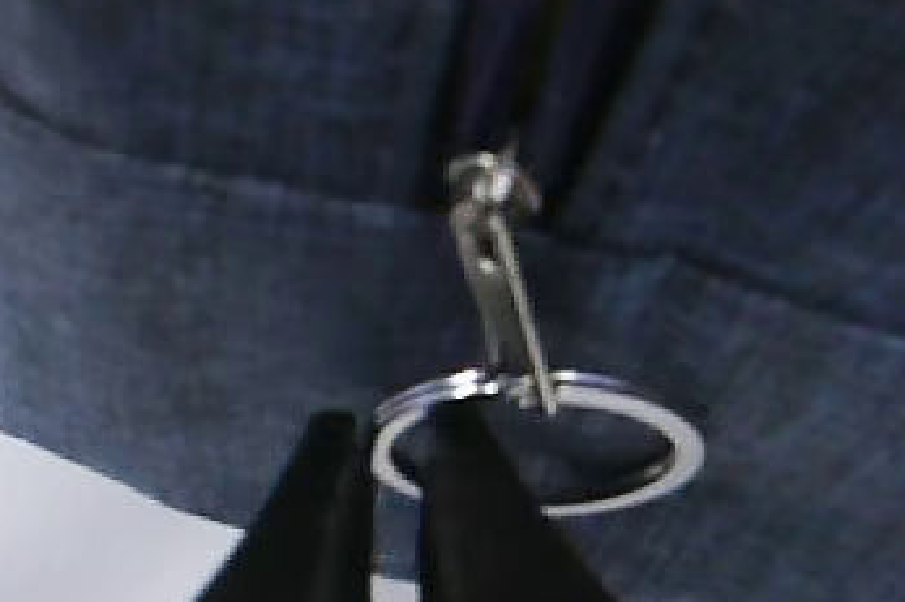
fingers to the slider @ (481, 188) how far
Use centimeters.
4.4

